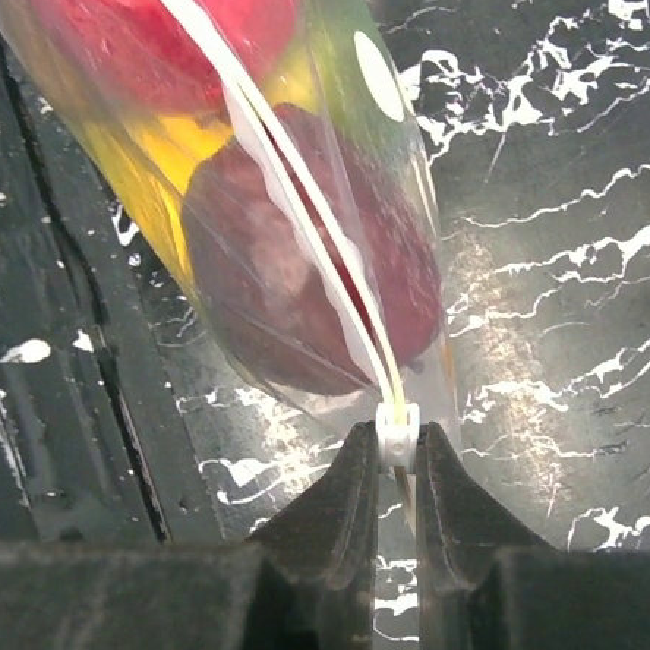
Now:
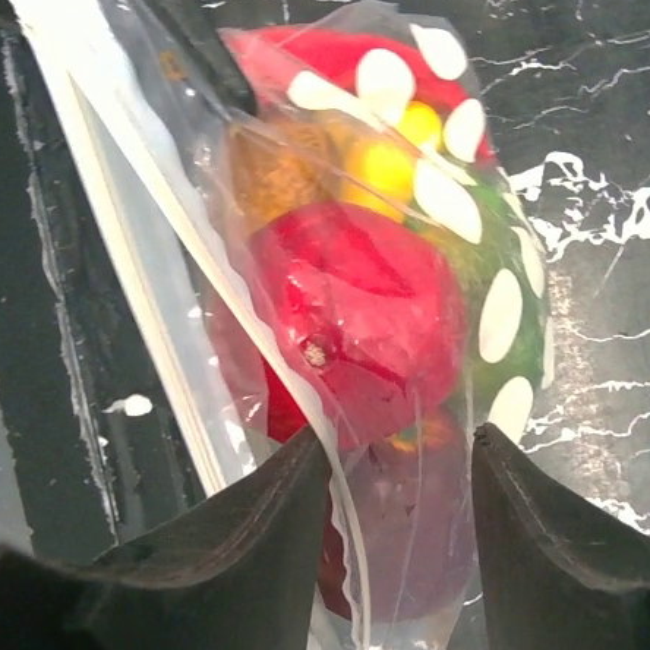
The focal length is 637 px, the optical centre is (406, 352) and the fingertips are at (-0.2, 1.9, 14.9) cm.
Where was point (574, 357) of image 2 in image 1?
[472, 245]
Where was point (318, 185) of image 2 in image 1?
out of view
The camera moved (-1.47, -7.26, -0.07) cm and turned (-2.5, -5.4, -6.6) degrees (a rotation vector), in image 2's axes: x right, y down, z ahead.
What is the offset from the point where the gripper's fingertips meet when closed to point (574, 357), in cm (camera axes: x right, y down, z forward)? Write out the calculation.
Match in image 1: (472, 245)
Lens distortion: small
Corrected for the turn = (472, 245) rotated by (2.5, 5.4, 6.6) degrees = (548, 226)
Parallax in y = 226 − 357 = -131 px
Pixels from centre = 226 − 352 = -126 px
Depth = (focal length × move down − pixels from centre × move ahead) ÷ parallax = (637 × (-7.26) − (-126) × (-0.07)) ÷ (-131) = (-4624.62 − 8.82) ÷ (-131) = -4633.44 ÷ (-131) = 35.4 cm
Right of the camera = (x − centre x) × depth ÷ focal length = (574 − 406) × 35.4 ÷ 637 = 9.3 cm
Down from the camera = (y − centre y) × depth ÷ focal length = (357 − 352) × 35.4 ÷ 637 = 0.3 cm
Offset = (right, down, depth) − fingertips = (9.3, 0.3, 35.4) − (-0.2, 1.9, 14.9) = (9.5, -1.6, 20.5) cm
Is that point where the fingertips would close? no
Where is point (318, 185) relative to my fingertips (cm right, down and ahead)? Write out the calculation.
Match in image 1: out of view, so can't triangulate
Estimated depth ≈ 15.2 cm
Right of the camera = (x − centre x) × depth ÷ focal length = (318 − 406) × 15.2 ÷ 637 = -2.1 cm
Down from the camera = (y − centre y) × depth ÷ focal length = (185 − 352) × 15.2 ÷ 637 = -4.0 cm
Offset = (right, down, depth) − fingertips = (-2.1, -4.0, 15.2) − (-0.2, 1.9, 14.9) = (-1.9, -5.9, 0.3) cm
Is that point where the fingertips would close? no
